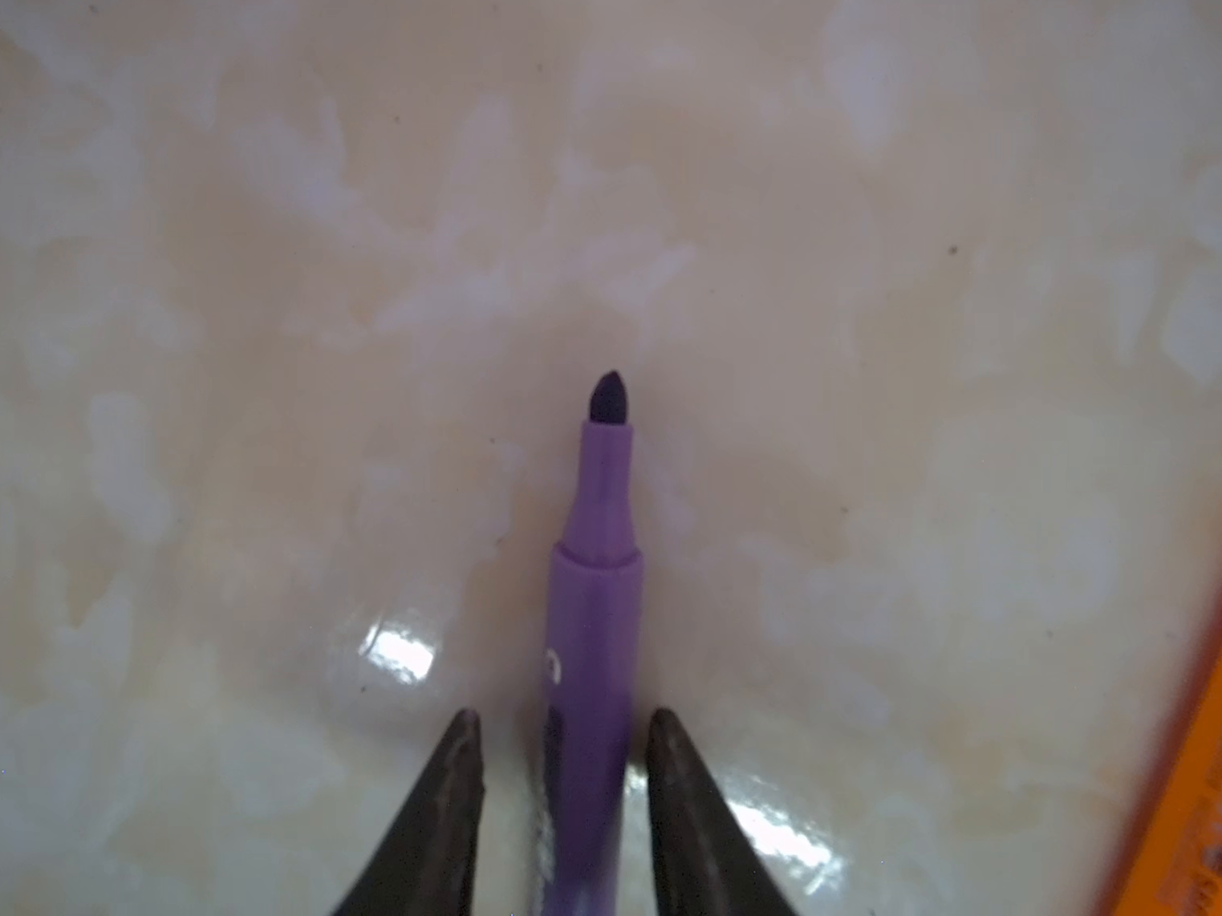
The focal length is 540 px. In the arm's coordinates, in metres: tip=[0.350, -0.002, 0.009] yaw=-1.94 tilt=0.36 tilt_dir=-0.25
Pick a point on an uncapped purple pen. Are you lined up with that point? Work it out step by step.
Uncapped purple pen: at (591, 619)
Spot straight below the gripper: (554, 746)
Offset right in the image ≈ 0.006 m
Offset up in the image ≈ 0.026 m
Image right, in the arm's axes = (cos(yaw), sin(yaw)) = (cos(-1.94), sin(-1.94)) = (-0.361, -0.933)
Image up, in the arm's axes = (-sin(yaw), cos(yaw)) = (0.933, -0.361)
Move = offset right * image right + offset up * image up = 0.006 * (-0.361, -0.933) + 0.026 * (0.933, -0.361) = (0.022, -0.015) m
New position = tip + move = (0.350, -0.002) + (0.022, -0.015) = (0.372, -0.017) m
Length of the move = sqrt(0.022^2 + (-0.015)^2) = 0.027 m
Lined up (within 0.02 m)? 0.027 >= 0.02, so no
